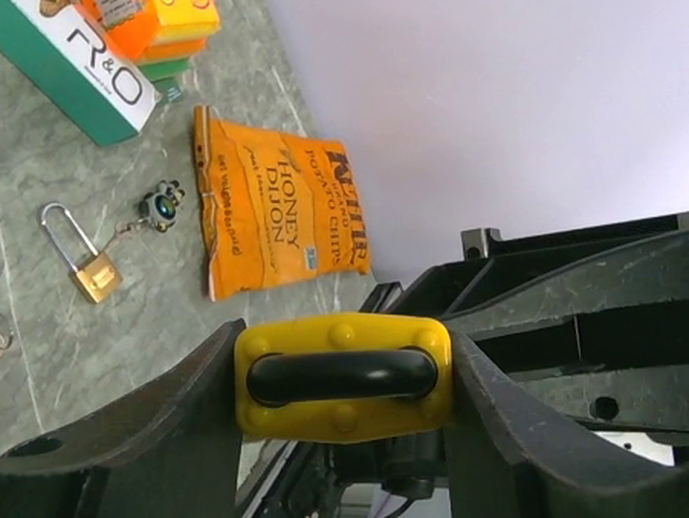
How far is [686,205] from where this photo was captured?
0.667 m

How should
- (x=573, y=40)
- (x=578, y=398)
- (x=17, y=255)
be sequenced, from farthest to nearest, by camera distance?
(x=573, y=40) → (x=17, y=255) → (x=578, y=398)

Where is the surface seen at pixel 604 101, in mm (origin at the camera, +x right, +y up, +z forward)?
(288, 175, 649)

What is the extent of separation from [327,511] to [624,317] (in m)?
0.502

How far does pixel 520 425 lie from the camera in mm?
85

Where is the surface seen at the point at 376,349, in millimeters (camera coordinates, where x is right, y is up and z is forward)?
(7, -18, 120)

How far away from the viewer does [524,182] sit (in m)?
0.726

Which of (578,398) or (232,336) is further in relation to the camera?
(578,398)

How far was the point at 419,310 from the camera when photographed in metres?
0.194

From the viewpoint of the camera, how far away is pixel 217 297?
52.5 cm

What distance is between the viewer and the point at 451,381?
0.120m

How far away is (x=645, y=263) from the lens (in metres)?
0.172

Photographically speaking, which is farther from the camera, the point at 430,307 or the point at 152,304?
the point at 152,304

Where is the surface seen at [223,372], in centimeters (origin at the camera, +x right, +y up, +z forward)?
(-2.3, -2.2, 11.8)

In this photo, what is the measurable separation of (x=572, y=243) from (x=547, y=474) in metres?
0.151

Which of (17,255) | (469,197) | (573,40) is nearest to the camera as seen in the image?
(17,255)

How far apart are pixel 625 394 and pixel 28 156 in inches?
15.55

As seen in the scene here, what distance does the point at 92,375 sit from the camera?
1.389ft

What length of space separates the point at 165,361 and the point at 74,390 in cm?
8.3

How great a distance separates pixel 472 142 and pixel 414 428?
649mm

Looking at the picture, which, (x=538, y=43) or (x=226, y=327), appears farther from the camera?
(x=538, y=43)

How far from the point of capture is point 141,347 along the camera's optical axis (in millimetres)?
463

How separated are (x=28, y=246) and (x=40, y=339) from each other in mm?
61
